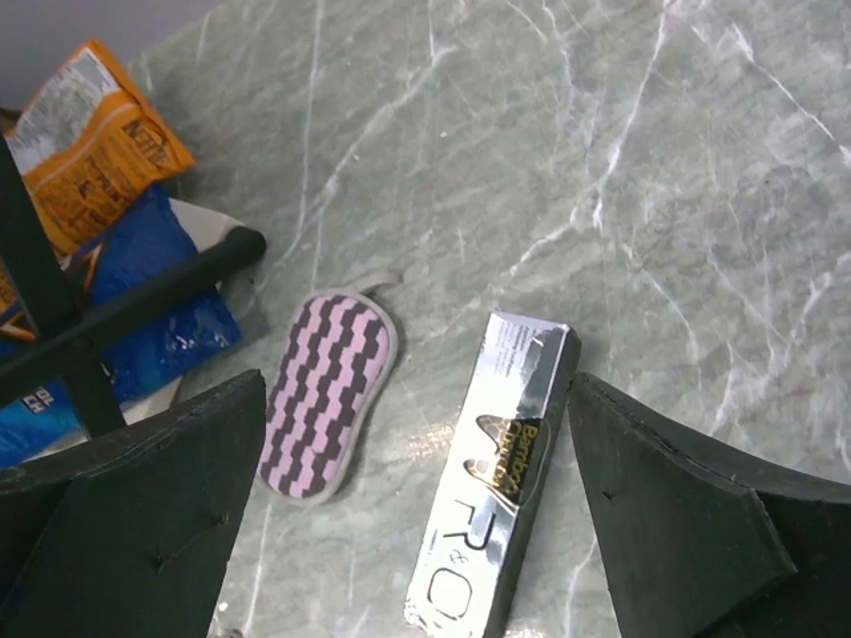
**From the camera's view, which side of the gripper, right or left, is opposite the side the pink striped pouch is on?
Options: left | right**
right

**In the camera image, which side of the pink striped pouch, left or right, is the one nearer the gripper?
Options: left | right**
right

